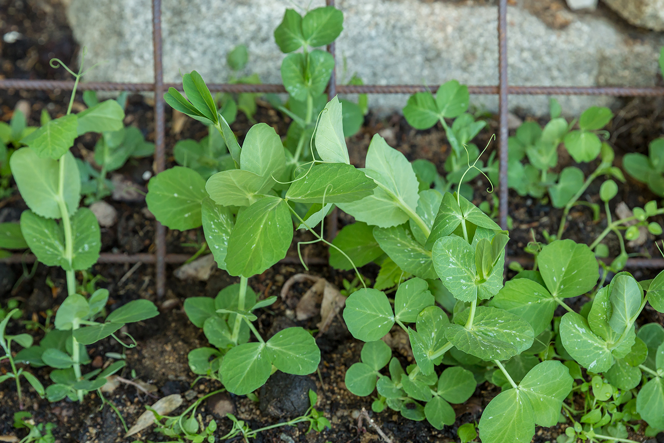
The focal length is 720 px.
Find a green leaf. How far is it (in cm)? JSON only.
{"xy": [388, 189], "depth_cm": 31.2}
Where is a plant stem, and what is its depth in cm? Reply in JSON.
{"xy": [574, 200], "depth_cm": 40.9}
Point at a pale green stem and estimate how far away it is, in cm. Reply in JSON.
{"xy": [240, 308], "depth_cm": 32.7}
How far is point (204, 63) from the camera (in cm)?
44.2
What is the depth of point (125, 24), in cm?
44.7
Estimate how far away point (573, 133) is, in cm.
40.4
